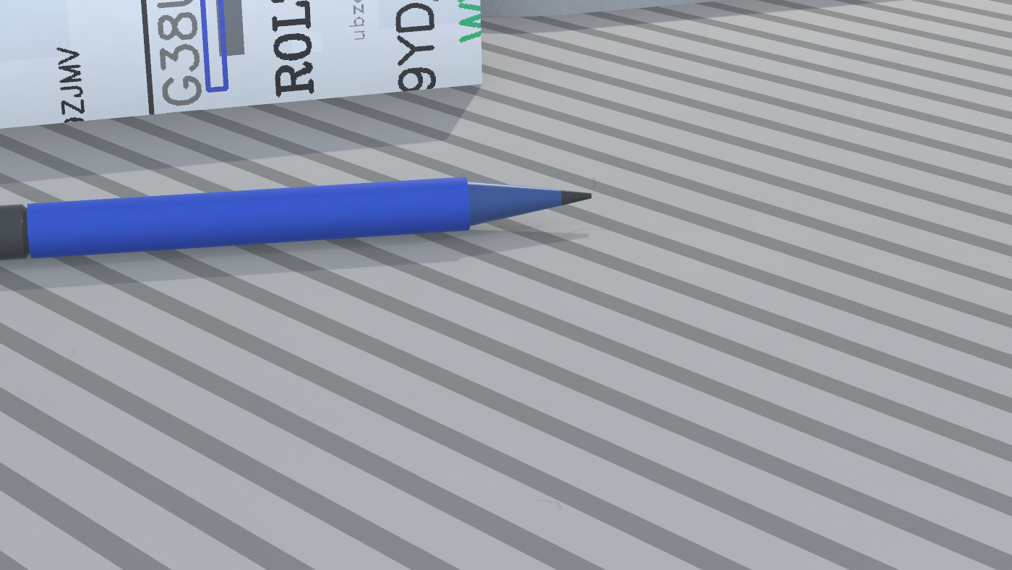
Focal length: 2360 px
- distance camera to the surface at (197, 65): 0.526 m
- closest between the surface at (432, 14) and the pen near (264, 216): the pen near (264, 216)
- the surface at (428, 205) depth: 0.438 m
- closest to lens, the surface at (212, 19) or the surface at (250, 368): the surface at (250, 368)
